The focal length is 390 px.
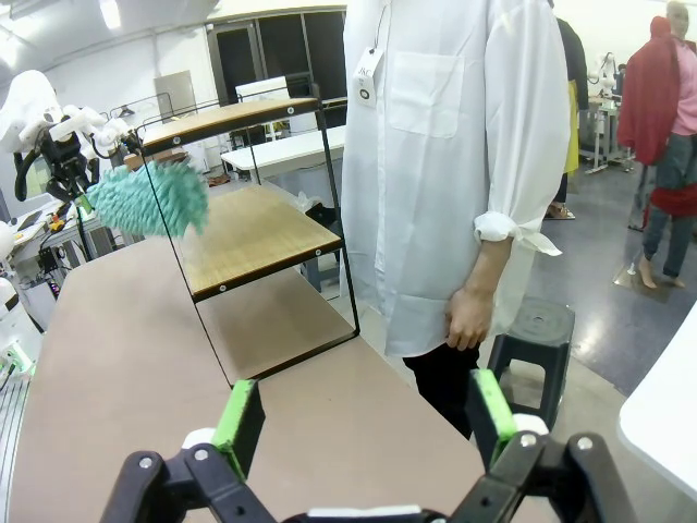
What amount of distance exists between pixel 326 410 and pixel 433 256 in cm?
33.6

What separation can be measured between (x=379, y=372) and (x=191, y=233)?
1.236 feet

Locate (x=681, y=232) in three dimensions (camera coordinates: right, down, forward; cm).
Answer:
(178.5, -20.8, 154.5)

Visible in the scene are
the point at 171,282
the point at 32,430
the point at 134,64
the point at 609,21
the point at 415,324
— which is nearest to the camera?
the point at 32,430

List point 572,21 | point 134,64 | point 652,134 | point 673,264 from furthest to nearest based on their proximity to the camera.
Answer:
point 134,64 > point 572,21 > point 673,264 > point 652,134

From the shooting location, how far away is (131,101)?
498.7 centimetres

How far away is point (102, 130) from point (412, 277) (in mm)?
2487

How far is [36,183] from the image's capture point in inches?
93.63

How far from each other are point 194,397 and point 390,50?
2.072 feet

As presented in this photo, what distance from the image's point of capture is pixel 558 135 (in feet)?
1.69

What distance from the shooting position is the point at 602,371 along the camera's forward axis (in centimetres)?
136.0

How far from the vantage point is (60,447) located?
1.394ft

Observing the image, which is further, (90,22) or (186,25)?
(186,25)

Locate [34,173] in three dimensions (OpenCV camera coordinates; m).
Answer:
(-2.511, -0.780, 2.334)

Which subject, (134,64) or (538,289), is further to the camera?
(134,64)

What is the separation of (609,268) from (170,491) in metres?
2.48

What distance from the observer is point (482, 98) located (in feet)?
1.74

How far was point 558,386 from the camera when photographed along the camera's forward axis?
1118 mm

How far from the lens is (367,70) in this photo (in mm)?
637

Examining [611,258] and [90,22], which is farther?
[90,22]

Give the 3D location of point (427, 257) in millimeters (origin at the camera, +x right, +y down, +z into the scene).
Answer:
(138, -24, 676)

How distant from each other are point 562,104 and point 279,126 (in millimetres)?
5582

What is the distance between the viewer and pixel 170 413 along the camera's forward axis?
0.48 m
